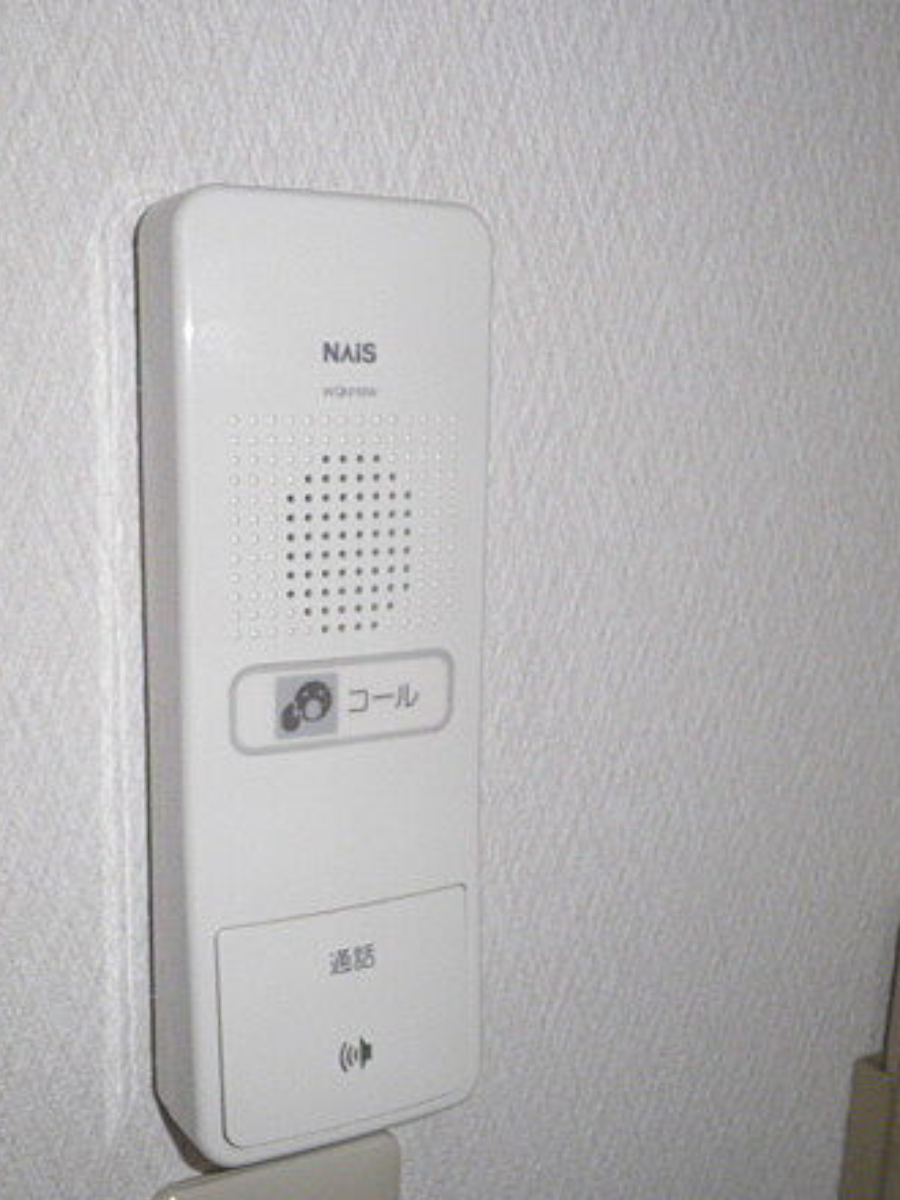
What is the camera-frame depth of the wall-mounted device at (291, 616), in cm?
30.0
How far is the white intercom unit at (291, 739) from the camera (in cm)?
30.0
